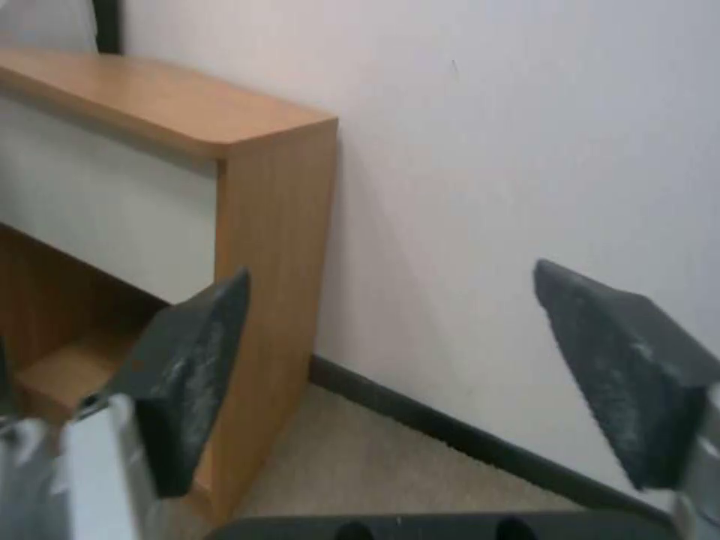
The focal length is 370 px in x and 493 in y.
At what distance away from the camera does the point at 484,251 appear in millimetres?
656

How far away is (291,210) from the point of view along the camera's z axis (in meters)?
0.54

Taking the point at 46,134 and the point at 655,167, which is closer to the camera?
the point at 46,134

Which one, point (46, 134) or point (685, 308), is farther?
point (685, 308)

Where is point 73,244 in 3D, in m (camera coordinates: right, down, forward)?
(-0.368, -0.026, 0.464)

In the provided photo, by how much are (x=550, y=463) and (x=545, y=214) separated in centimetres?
39.5

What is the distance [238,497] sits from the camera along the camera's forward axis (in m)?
0.59

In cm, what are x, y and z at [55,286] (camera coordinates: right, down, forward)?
(-53.8, 2.2, 63.6)

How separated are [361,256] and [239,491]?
379 mm

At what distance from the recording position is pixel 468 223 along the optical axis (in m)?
0.65

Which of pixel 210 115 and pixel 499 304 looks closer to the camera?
pixel 210 115

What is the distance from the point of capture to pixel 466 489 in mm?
717

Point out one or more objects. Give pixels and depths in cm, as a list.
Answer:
- table (158, 105): 41.5 cm

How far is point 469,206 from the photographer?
0.64 meters

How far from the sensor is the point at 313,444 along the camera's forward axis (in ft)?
2.34

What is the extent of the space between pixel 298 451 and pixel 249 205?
1.368 ft

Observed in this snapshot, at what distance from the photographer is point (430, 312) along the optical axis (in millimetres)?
721

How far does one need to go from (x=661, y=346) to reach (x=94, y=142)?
1.673ft
